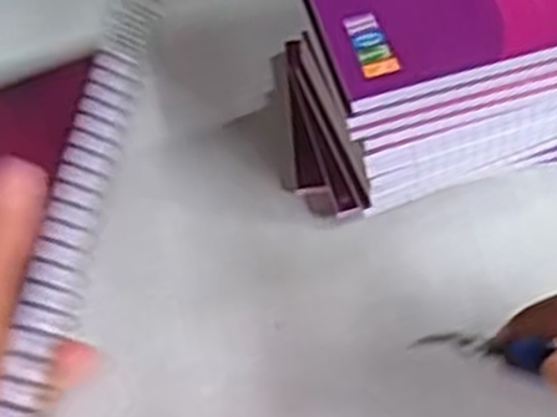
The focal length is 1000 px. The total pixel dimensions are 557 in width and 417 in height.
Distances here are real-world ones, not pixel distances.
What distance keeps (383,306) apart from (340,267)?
0.080ft

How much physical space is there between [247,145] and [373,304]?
9.8cm

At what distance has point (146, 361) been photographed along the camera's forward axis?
1.289ft

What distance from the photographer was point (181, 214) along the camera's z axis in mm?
425

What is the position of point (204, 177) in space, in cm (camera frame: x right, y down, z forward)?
(-3.0, -1.3, 43.6)

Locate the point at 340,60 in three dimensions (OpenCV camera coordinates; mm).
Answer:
(23, -55, 375)

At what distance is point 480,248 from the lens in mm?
401

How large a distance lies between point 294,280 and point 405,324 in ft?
0.159

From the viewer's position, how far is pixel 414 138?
0.379m

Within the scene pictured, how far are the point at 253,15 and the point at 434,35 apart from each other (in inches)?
5.11

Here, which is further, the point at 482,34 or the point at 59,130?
the point at 482,34

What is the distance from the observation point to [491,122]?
0.385 meters

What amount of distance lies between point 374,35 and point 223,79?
0.351 ft

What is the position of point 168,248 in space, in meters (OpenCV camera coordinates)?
(-0.043, 0.016, 0.416)

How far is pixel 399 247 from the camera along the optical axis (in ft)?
1.328

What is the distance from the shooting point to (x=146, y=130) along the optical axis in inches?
17.86

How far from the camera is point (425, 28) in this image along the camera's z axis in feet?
1.236

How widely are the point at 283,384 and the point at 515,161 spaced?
0.133 m

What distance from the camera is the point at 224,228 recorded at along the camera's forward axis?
0.420m
